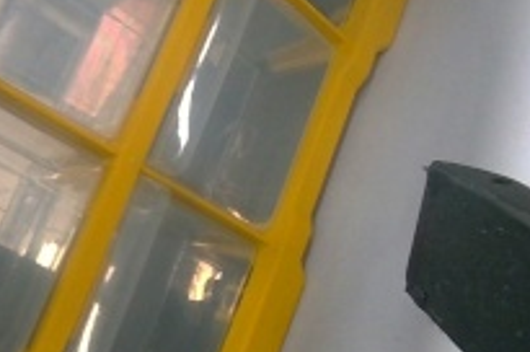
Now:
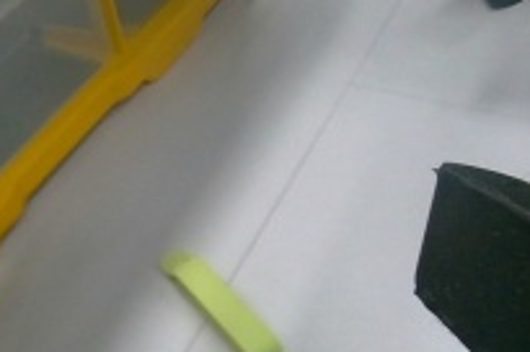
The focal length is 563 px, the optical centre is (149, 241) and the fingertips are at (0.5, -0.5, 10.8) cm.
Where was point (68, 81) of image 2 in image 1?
[307, 92]
